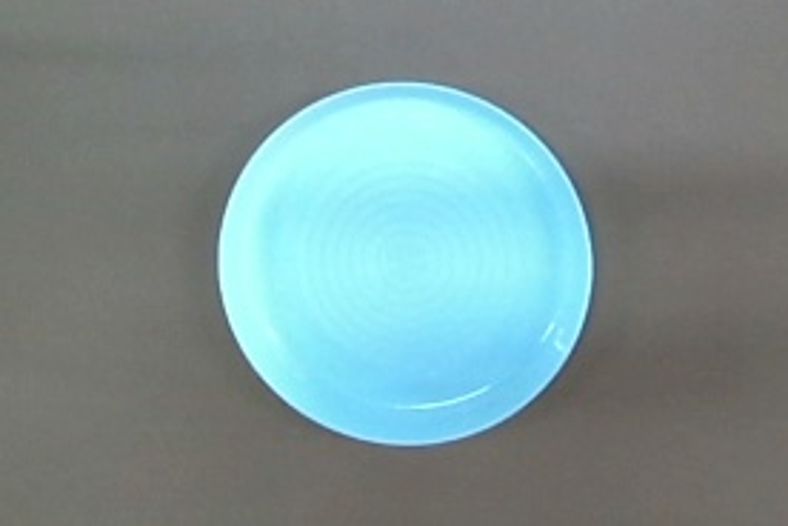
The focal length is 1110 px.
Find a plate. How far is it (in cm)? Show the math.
Position in the image: (406, 264)
Endpoints: (218, 264), (595, 264)
Size in pixels = 595 - 218 = 377 px
Physical size ~ 18.9 cm
Distance = focal length * physical size / size in pixels = 1110 * 18.9 / 377 = 55.6 cm
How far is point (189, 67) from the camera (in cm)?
54.5
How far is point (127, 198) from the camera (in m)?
0.559
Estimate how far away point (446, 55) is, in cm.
54.4
